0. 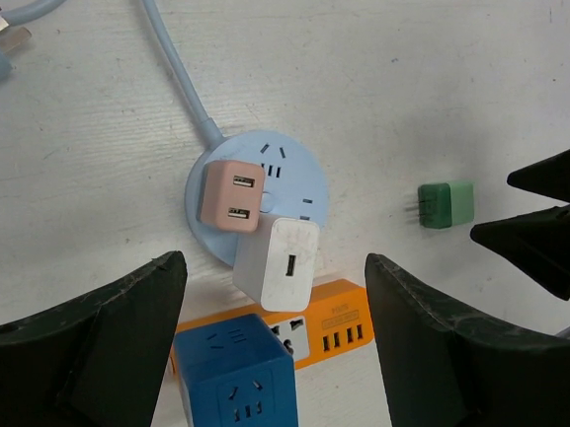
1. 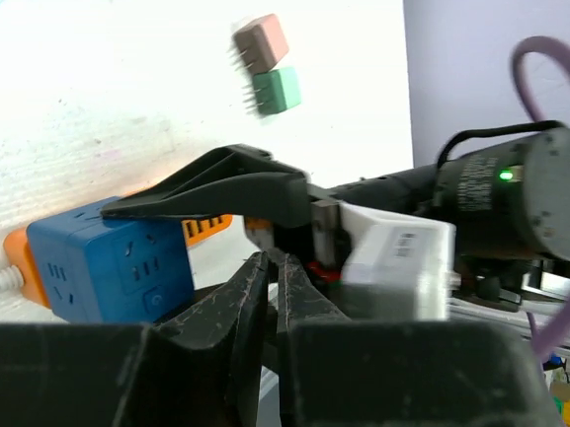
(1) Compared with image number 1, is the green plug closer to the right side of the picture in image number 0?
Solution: yes
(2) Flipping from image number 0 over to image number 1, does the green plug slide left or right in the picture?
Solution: left
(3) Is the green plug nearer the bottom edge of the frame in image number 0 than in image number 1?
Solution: yes
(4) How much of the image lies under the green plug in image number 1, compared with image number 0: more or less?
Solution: more
